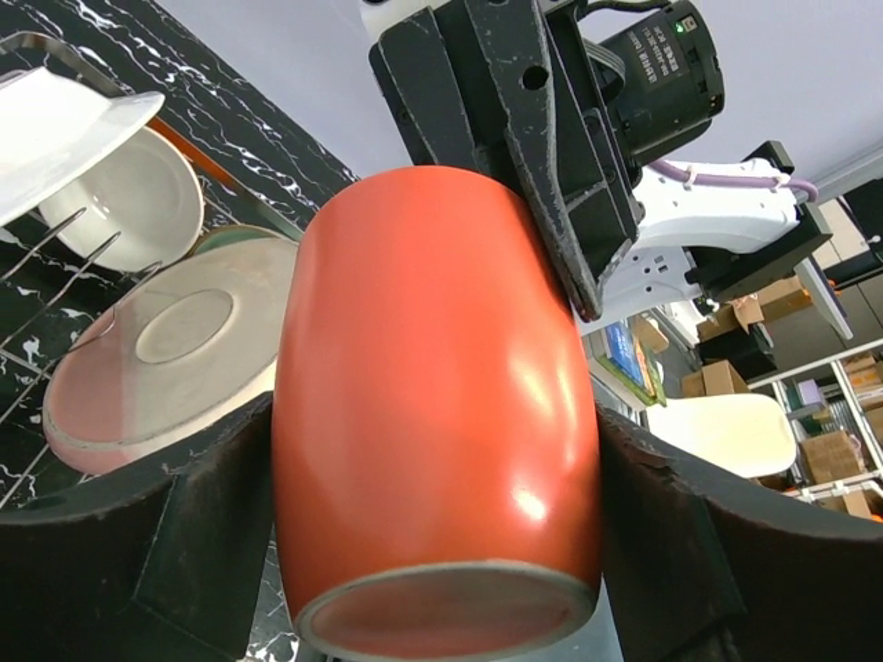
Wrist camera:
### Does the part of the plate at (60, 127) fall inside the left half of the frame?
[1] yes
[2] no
1

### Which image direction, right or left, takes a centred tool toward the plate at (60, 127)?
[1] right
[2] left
2

